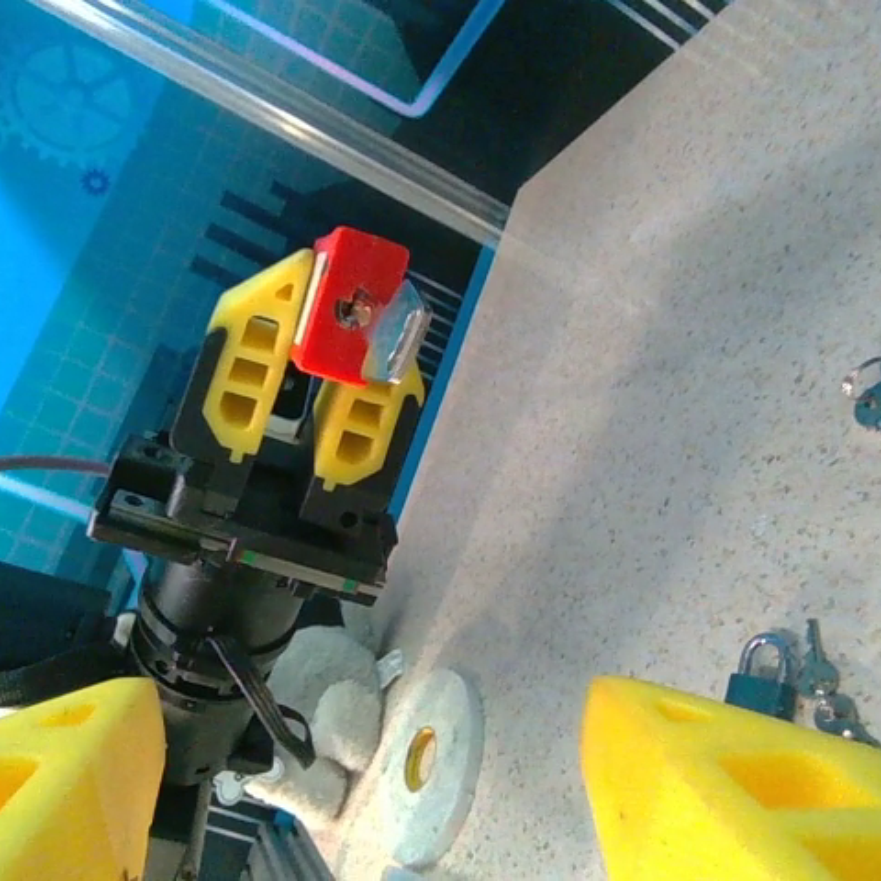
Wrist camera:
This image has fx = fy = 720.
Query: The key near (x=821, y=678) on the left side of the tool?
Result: no
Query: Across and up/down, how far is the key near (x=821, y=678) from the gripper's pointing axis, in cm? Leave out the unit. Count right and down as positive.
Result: [+16.0, +11.1]
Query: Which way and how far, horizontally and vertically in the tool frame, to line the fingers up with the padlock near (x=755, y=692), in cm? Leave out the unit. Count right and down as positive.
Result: [+14.4, +12.6]
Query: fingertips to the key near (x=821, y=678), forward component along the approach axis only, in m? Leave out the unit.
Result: 0.121
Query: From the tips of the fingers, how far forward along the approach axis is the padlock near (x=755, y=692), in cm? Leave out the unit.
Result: 12.9
